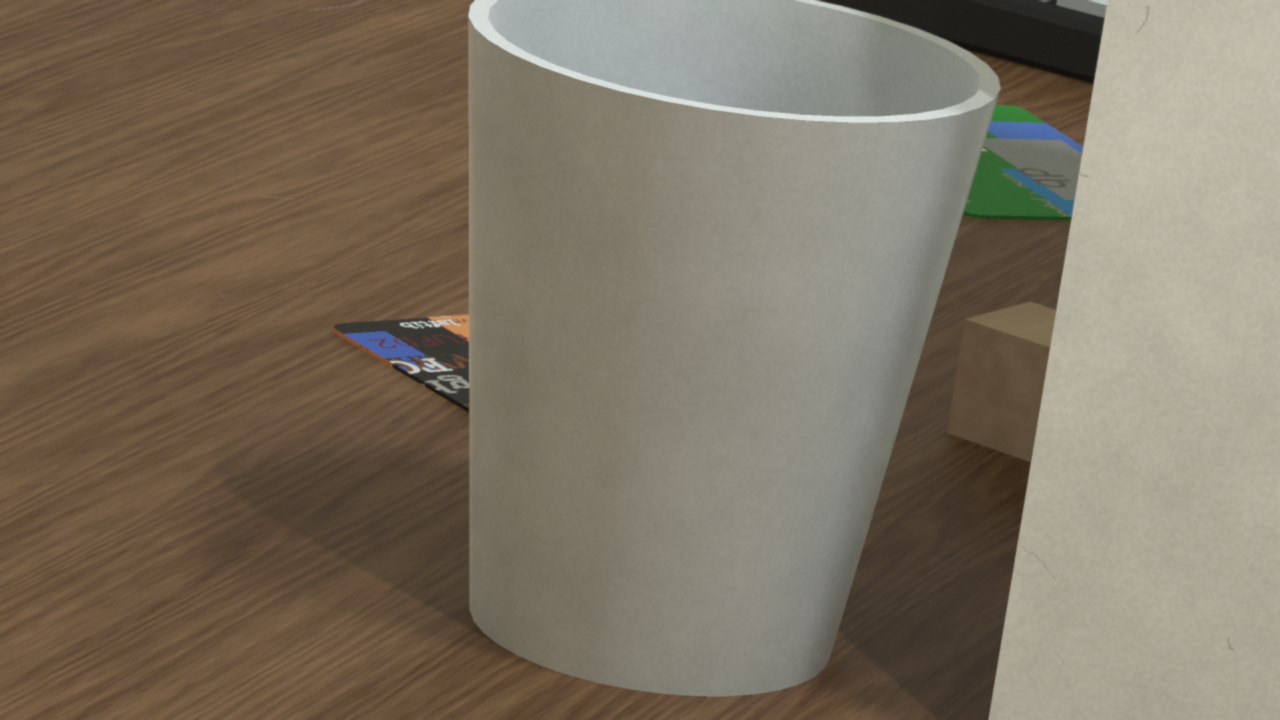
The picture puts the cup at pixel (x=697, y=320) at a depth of 81 centimeters.
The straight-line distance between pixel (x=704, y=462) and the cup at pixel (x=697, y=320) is 2 centimeters.
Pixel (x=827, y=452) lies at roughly 83 centimeters from the camera.
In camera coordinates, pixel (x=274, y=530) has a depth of 88 centimeters.
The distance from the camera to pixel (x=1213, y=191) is 80 centimeters.
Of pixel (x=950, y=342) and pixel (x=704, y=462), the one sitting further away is pixel (x=950, y=342).
